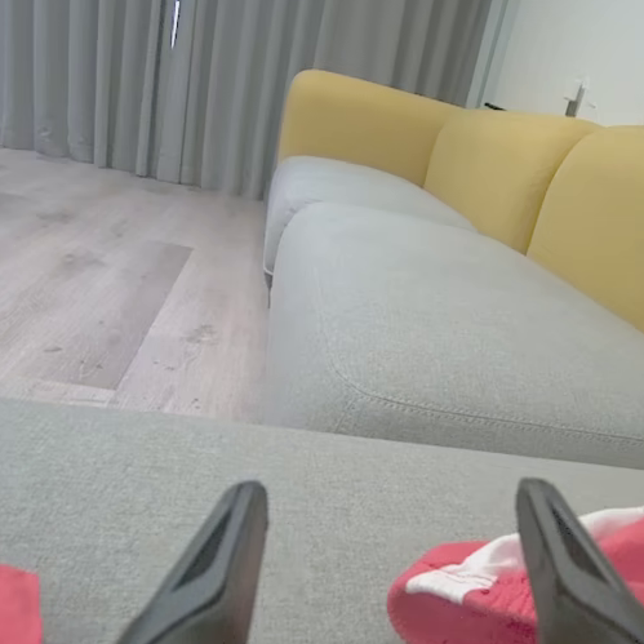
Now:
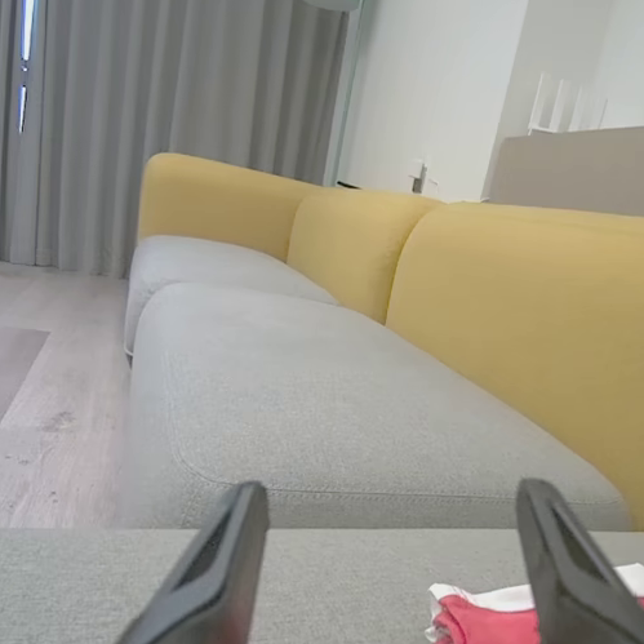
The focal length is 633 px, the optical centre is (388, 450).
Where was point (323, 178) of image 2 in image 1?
[467, 99]
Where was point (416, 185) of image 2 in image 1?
[571, 107]
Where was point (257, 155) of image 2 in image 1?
[401, 74]
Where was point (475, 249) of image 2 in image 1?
[640, 177]
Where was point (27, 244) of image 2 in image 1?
[174, 161]
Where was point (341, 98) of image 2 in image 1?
[494, 13]
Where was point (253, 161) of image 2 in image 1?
[397, 80]
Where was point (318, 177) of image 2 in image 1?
[462, 98]
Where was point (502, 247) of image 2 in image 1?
out of view
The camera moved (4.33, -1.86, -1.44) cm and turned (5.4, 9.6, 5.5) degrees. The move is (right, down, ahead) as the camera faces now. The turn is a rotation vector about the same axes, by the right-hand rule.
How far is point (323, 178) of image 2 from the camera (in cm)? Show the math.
Same point in image 1: (467, 99)
Lens distortion: small
With the camera's turn undone = (467, 99) rotated by (-5.4, -9.6, -5.5) degrees = (330, 173)
Parallax in x = 330 − 323 = 7 px, too small to triangulate
Estimated depth ≈ 346.5 cm
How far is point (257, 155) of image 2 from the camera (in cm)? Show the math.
Same point in image 1: (401, 74)
Lens distortion: small
With the camera's turn undone = (401, 74) rotated by (-5.4, -9.6, -5.5) degrees = (264, 151)
Parallax in x = 264 − 257 = 7 px, too small to triangulate
Estimated depth ≈ 330.5 cm
